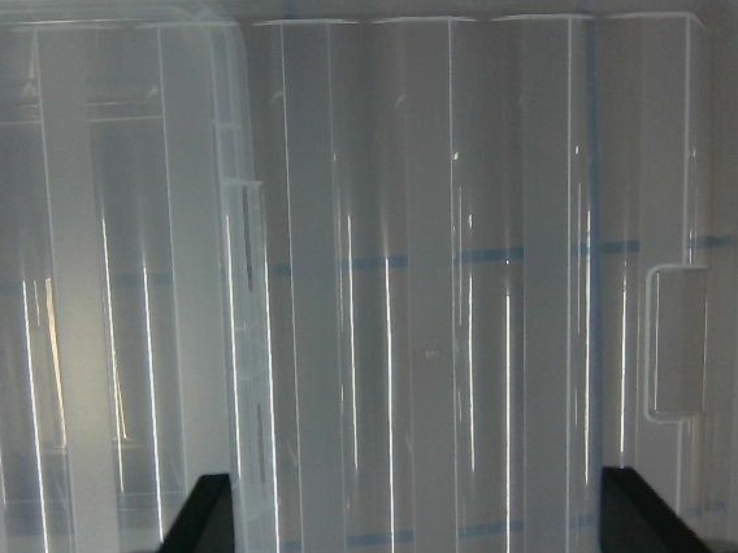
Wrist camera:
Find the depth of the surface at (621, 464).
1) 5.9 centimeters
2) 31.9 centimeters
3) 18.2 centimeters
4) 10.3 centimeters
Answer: 2
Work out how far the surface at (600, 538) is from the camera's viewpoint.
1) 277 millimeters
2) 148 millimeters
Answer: 2
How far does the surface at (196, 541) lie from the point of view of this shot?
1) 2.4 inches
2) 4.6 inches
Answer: 2
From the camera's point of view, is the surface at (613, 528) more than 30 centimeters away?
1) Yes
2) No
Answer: 2
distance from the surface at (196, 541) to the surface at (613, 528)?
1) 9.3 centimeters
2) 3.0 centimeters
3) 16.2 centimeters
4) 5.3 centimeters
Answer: 1
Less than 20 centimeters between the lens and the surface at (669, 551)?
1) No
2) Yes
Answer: 2
